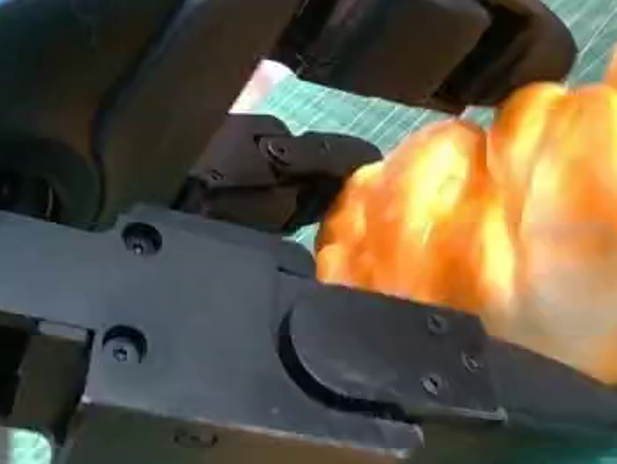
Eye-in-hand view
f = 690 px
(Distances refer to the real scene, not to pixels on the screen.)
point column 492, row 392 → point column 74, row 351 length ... 5 centimetres
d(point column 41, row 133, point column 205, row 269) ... 2 centimetres
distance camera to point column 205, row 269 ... 7 centimetres
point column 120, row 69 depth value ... 7 centimetres
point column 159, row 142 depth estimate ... 7 centimetres
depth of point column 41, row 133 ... 6 centimetres
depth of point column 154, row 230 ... 7 centimetres
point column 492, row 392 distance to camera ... 8 centimetres
